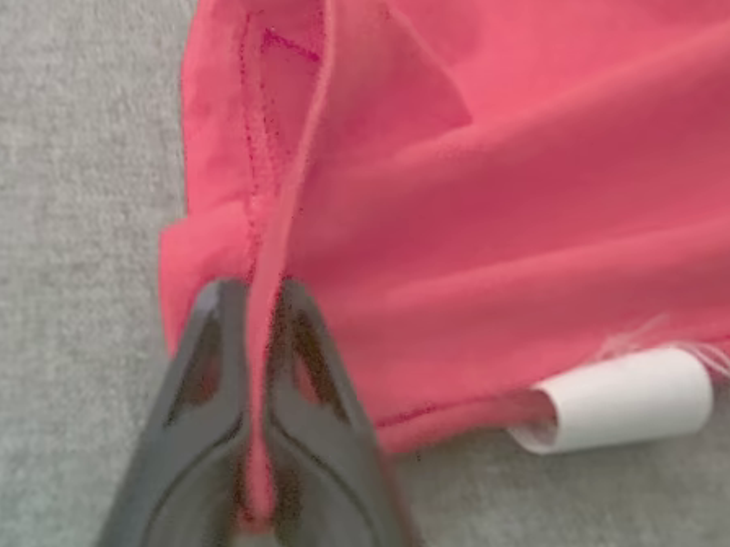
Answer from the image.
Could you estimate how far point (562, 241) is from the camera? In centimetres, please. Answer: Roughly 15 centimetres.
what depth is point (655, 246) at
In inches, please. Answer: 6 inches from the camera.
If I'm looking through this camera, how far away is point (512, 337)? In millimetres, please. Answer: 129 millimetres, roughly.
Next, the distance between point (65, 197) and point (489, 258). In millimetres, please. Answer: Best guess: 73 millimetres.
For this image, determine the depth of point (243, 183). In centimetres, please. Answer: Close to 13 centimetres.
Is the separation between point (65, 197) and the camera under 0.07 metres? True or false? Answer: False.
